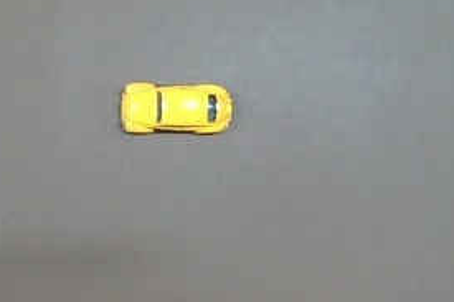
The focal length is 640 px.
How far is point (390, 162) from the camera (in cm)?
62.5
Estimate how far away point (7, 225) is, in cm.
64.0
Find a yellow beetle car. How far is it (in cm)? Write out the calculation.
Pixel: (151, 108)
Opposite edges: (121, 108), (231, 108)
Size in the image = 231 - 121 = 110 px
Real size ≈ 10.2 cm
Distance = focal length · real size / size in the image = 640 · 10.2 / 110 = 59.3 cm
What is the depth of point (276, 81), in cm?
61.8
